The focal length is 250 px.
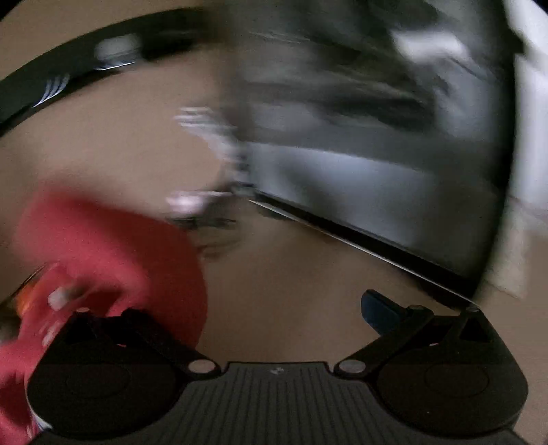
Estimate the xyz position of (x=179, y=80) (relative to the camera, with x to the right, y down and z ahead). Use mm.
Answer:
(-151, -220, 325)

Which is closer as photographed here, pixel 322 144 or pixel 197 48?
pixel 322 144

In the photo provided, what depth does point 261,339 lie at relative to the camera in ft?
0.687

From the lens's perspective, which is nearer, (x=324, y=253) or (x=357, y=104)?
(x=357, y=104)

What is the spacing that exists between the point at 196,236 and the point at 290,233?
0.142m

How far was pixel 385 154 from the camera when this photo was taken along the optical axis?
0.169 m

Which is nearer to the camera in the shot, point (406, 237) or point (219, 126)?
point (406, 237)

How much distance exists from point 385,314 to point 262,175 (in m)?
0.250

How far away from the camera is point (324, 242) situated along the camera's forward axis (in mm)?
306

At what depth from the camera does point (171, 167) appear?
36.3 cm

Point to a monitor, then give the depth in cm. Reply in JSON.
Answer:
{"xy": [376, 164], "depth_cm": 18.0}

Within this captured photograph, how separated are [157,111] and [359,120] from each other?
29.2 cm

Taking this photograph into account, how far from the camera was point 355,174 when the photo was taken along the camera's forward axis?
0.202m

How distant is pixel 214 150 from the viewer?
0.393m

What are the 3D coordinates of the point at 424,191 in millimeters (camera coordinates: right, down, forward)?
(101, -24, 158)

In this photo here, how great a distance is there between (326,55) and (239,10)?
0.137 metres

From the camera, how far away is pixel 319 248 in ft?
0.979

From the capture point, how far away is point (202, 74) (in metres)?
0.343
